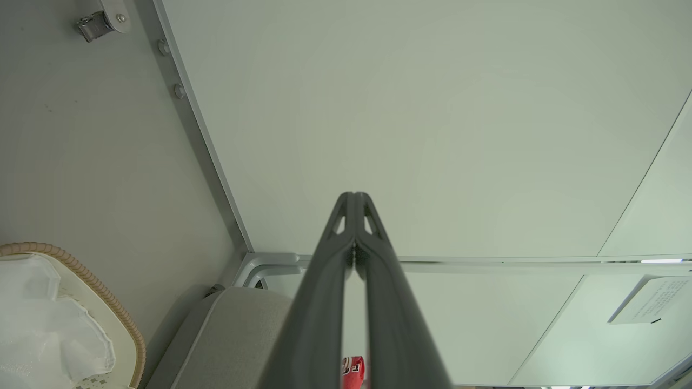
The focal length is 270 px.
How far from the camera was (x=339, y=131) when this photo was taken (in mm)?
620

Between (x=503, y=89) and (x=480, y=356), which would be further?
(x=480, y=356)

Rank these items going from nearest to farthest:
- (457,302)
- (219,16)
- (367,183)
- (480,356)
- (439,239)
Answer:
(219,16) < (367,183) < (439,239) < (457,302) < (480,356)

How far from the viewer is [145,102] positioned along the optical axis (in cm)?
54.7

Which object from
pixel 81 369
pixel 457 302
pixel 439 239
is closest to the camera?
pixel 81 369

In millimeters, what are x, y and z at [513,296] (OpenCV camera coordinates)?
(573, 382, 896)

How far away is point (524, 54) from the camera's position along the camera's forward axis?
480 millimetres

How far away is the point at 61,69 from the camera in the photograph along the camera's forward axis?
0.386 metres

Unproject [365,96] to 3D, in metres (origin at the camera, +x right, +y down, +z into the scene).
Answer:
(0.039, -0.192, 0.568)

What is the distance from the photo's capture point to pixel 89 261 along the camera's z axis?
429 mm

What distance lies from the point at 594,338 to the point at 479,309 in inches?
21.88

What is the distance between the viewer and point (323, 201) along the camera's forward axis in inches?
29.29

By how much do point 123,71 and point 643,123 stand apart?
1.057 m

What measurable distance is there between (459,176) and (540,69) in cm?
27.6

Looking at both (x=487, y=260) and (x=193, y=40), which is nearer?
(x=193, y=40)

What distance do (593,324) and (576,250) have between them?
1.480 feet

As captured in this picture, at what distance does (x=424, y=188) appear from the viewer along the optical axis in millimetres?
696

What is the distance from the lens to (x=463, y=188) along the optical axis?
685 millimetres

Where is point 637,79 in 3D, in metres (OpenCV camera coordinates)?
(0.552, -0.204, 0.472)

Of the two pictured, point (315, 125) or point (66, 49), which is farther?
point (315, 125)

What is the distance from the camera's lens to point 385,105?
574mm

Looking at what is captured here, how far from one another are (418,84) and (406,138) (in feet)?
0.403

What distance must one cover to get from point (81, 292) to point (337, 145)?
0.507 meters
